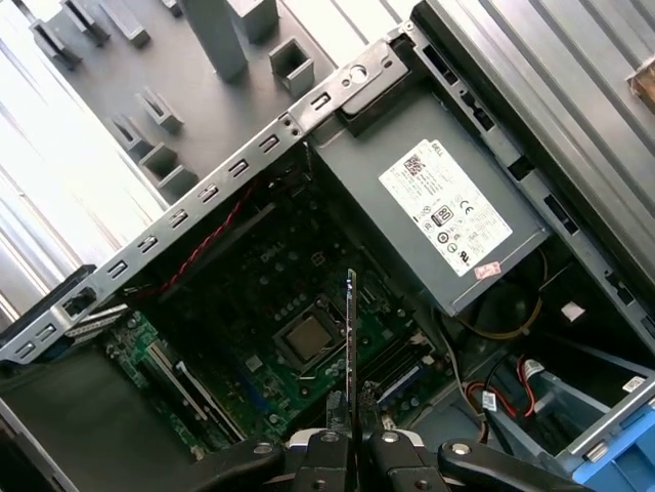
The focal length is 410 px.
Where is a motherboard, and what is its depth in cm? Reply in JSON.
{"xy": [253, 327], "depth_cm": 38.2}
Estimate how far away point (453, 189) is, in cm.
24.3
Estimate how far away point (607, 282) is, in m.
0.236
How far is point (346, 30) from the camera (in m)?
0.398
